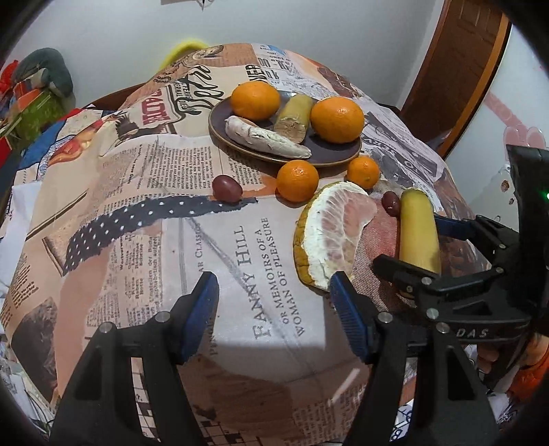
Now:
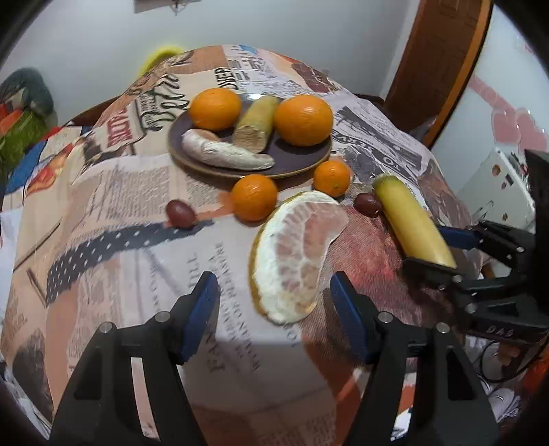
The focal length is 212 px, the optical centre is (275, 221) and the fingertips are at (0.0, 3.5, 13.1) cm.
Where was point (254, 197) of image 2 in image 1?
[301, 179]
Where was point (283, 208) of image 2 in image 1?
[326, 191]
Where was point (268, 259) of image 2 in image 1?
[316, 232]
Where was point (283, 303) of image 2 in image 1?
[328, 272]
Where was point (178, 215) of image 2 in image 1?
[226, 189]
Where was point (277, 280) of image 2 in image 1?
[323, 250]
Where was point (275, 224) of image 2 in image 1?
[320, 203]
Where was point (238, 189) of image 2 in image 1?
[285, 171]
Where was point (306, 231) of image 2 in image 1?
[345, 213]
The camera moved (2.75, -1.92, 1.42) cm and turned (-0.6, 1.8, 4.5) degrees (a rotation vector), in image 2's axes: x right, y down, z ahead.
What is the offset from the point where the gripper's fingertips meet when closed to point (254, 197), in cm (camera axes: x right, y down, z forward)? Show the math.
In image 1: (301, 179)
Lens distortion: small
Without the rotation = (301, 179) rotated by (0.6, -1.8, -4.5) degrees = (291, 175)
Parallax in x = 291 − 254 = 37 px
Pixels from centre = 291 − 275 = 16 px
Depth = (focal length × move right − pixels from centre × move ahead) ÷ parallax = (212 × 2.75 − 16 × 1.42) ÷ 37 = (583 − 22.72) ÷ 37 = 560.28 ÷ 37 = 15.1 cm
Right of the camera = (x − centre x) × depth ÷ focal length = (254 − 275) × 15.1 ÷ 212 = -1.5 cm
Down from the camera = (y − centre y) × depth ÷ focal length = (197 − 221) × 15.1 ÷ 212 = -1.7 cm
Offset = (right, down, depth) − fingertips = (-1.5, -1.7, 15.1) − (0.0, 3.5, 13.1) = (-1.5, -5.2, 2.0) cm
Would the fingertips close on that exact spot? no
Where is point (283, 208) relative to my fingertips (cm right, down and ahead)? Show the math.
In image 1: (326, 191)
Lens distortion: small
Without the rotation = (326, 191) rotated by (0.6, -1.8, -4.5) degrees = (317, 185)
Parallax in x = 317 − 283 = 34 px
Pixels from centre = 317 − 275 = 42 px
Depth = (focal length × move right − pixels from centre × move ahead) ÷ parallax = (212 × 2.75 − 42 × 1.42) ÷ 34 = (583 − 59.64) ÷ 34 = 523.36 ÷ 34 = 15.4 cm
Right of the camera = (x − centre x) × depth ÷ focal length = (283 − 275) × 15.4 ÷ 212 = 0.6 cm
Down from the camera = (y − centre y) × depth ÷ focal length = (208 − 221) × 15.4 ÷ 212 = -0.9 cm
Offset = (right, down, depth) − fingertips = (0.6, -0.9, 15.4) − (0.0, 3.5, 13.1) = (0.6, -4.4, 2.3) cm
Would the fingertips close on that exact spot? no
